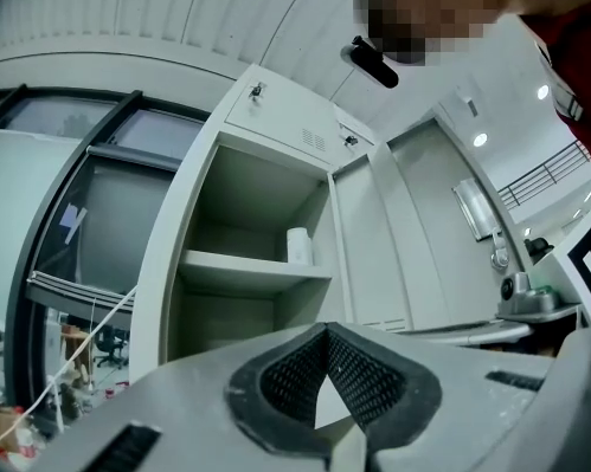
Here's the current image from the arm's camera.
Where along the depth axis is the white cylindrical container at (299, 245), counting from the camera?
34.9 cm
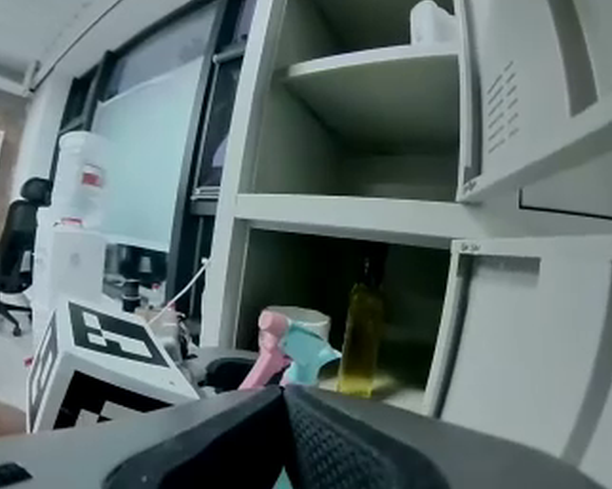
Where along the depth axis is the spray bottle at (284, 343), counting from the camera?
19.0 cm
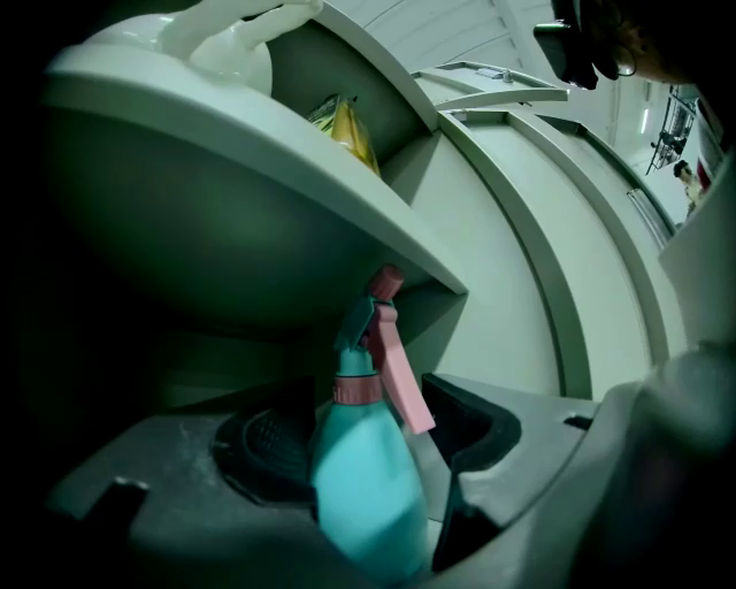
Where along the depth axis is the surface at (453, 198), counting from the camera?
14.4 cm
